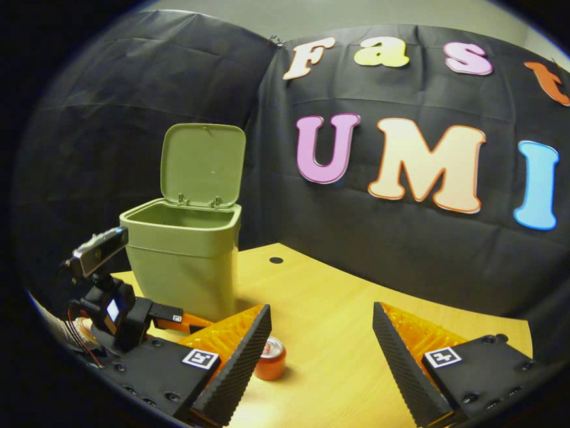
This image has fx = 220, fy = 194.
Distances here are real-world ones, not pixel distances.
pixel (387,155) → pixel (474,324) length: 69 centimetres
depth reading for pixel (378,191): 61 centimetres
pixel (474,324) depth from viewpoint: 32 centimetres
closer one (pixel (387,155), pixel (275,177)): pixel (387,155)
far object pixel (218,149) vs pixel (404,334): pixel (218,149)
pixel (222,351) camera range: 8 centimetres
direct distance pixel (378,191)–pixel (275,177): 52 centimetres
